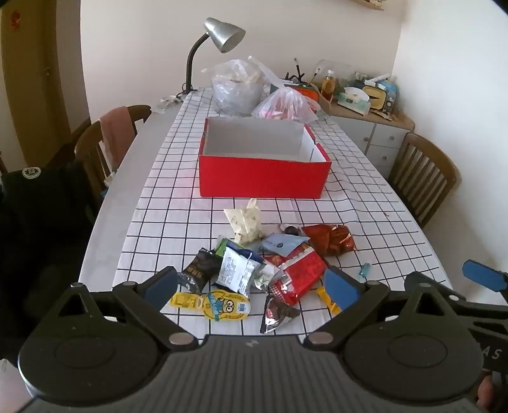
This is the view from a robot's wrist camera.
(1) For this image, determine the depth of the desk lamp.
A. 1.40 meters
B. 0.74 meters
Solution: B
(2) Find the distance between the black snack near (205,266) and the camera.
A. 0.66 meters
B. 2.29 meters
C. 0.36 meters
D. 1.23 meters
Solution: C
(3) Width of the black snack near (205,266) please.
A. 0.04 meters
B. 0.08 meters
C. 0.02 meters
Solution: A
